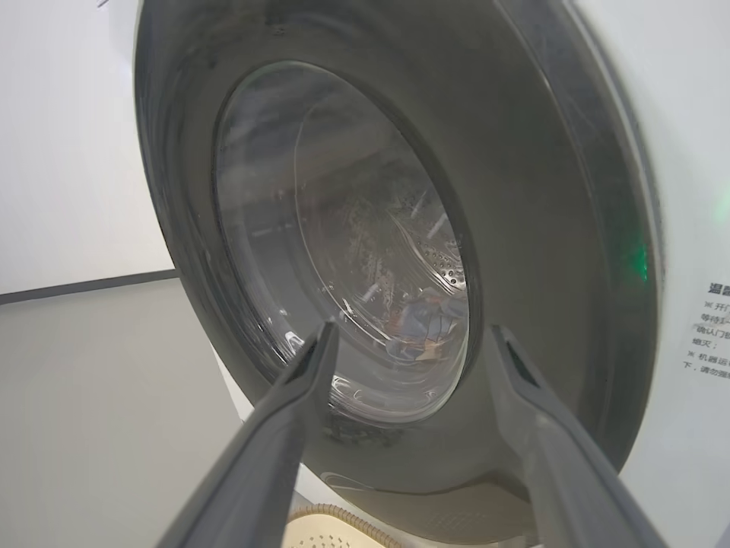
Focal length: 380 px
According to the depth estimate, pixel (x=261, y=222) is 38.7cm from the camera.
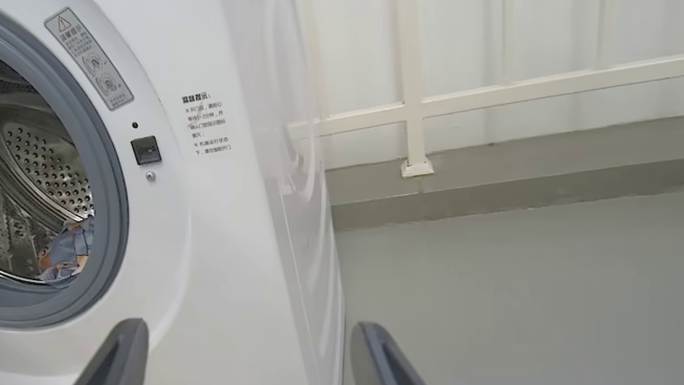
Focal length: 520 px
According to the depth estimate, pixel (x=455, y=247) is 108.2cm from the camera.
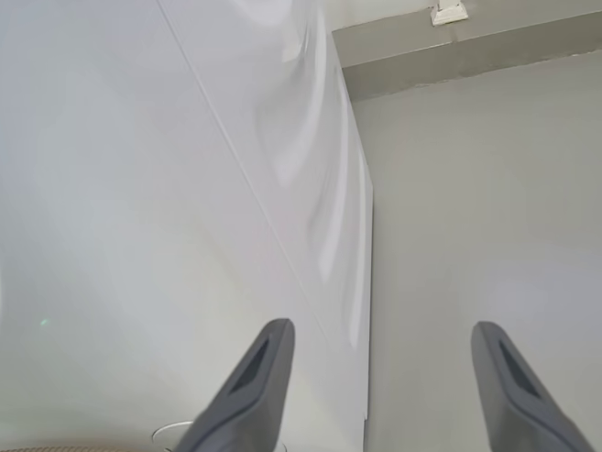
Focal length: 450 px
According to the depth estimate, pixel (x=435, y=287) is 50.5cm from the camera.
